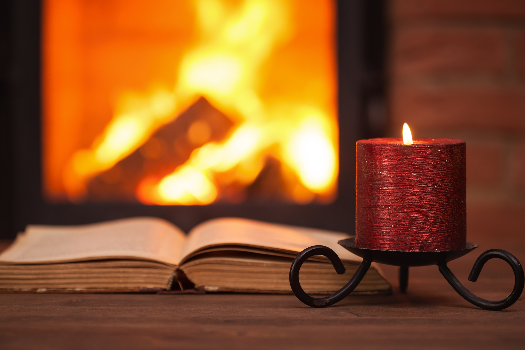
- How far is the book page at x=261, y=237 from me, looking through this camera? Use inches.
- The book page at x=261, y=237 sits about 23.6 in away.
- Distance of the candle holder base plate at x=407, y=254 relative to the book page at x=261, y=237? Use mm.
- 142 mm
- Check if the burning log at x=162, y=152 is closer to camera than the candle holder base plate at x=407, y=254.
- No
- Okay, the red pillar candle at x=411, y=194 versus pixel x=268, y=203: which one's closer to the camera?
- It looks like the red pillar candle at x=411, y=194 is nearer.
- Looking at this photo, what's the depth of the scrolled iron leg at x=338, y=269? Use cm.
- Estimated at 51.6 cm.
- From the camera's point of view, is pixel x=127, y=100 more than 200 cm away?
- No
